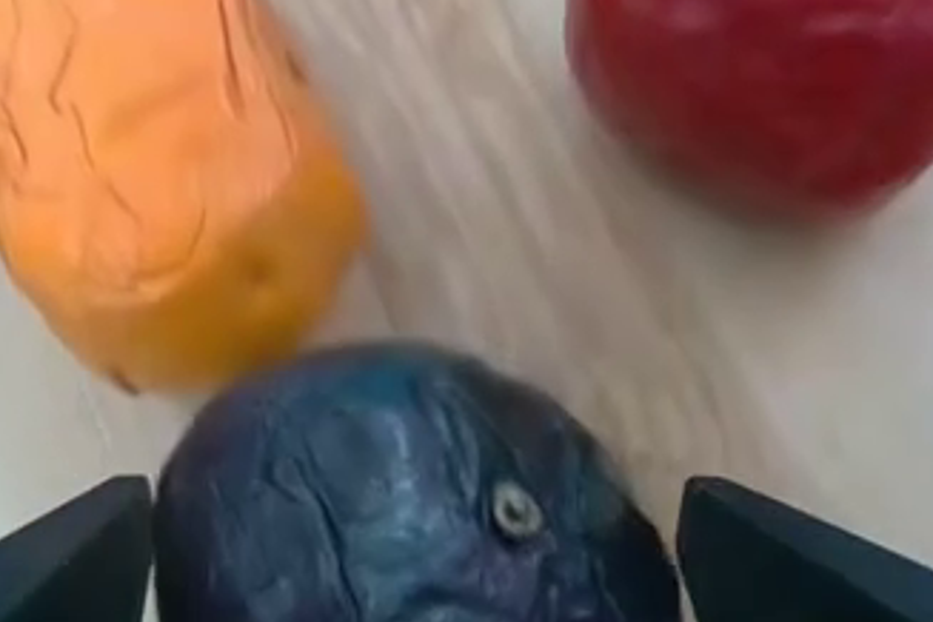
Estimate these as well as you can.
> If someone accidentally deleted half the image and the orange fruit at 129,121 vanished, which half went, right or left?
Left
> Suppose two copies of the orange fruit at 129,121 slid sideways at the same speed in opposite directions. Which way, left or right, is the one that exits the photo last going?
Right
